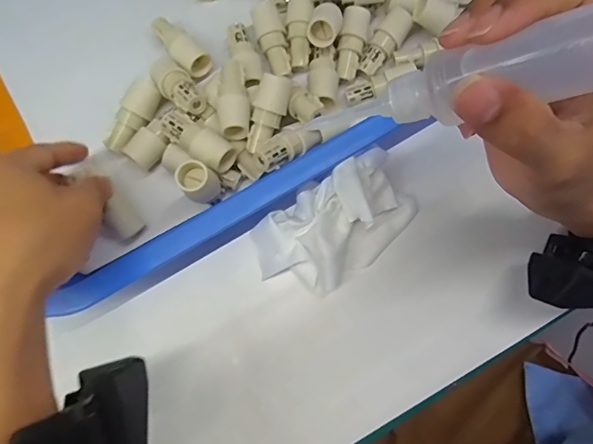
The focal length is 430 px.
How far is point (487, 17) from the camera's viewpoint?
14.8cm

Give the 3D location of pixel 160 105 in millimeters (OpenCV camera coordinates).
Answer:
(-98, -84, 321)

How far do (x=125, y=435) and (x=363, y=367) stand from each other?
0.515 ft

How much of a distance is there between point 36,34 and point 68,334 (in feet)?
0.912

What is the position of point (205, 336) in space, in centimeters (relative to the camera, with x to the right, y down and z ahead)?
(-6.5, 8.3, 31.6)

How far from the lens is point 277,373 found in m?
0.313

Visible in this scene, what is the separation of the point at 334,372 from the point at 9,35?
1.306 ft

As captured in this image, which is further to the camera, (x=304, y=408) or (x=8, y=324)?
(x=304, y=408)

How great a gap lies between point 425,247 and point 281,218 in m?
0.111

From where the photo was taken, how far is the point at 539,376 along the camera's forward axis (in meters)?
0.444

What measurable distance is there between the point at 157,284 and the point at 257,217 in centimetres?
8.6

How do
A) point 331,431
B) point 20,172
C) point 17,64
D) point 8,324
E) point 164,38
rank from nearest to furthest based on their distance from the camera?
point 8,324 < point 20,172 < point 331,431 < point 164,38 < point 17,64

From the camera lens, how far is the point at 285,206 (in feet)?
1.043

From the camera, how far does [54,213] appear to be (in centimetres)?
22.3

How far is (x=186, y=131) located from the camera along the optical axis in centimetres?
29.4

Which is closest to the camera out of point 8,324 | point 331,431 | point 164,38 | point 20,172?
point 8,324

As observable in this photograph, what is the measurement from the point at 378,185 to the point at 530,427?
1.029 feet

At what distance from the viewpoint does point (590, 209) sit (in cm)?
19.8

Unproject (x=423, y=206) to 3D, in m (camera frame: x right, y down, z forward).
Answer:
(0.097, -0.011, 0.318)

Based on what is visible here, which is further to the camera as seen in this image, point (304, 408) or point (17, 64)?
point (17, 64)

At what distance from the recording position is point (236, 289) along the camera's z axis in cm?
32.2

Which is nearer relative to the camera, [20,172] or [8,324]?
[8,324]

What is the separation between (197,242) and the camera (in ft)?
1.042
